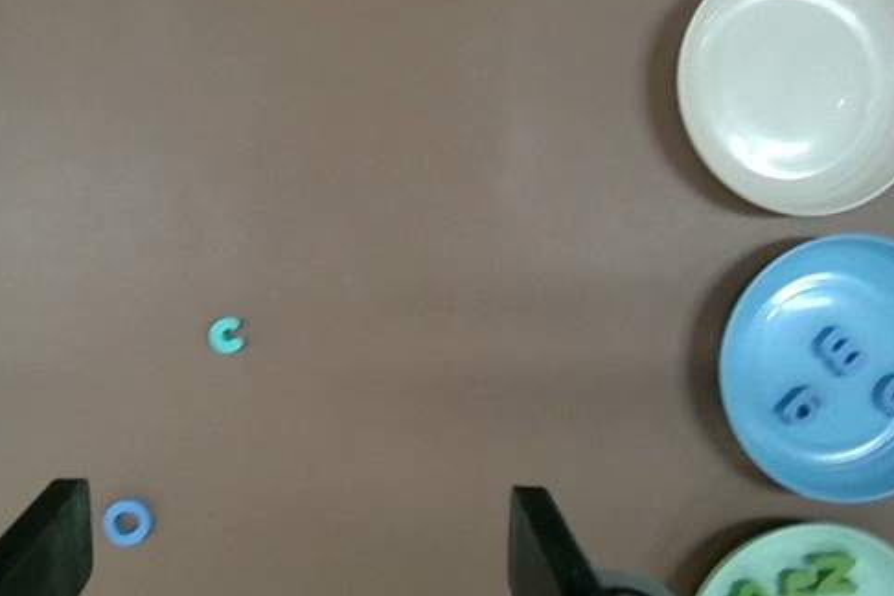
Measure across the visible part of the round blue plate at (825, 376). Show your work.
Physical size: about 19.6 cm
Edge pixels: (824, 238), (824, 499)
Size in pixels = 499 - 238 = 261 px
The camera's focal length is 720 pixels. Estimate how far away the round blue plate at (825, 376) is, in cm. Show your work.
Depth = focal length * physical size / size in pixels = 720 * 19.6 / 261 = 54.1 cm
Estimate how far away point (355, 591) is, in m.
0.527
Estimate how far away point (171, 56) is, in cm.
52.2
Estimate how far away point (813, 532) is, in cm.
53.1
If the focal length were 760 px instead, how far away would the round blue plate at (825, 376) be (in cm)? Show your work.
Depth = focal length * physical size / size in pixels = 760 * 19.6 / 261 = 57.1 cm
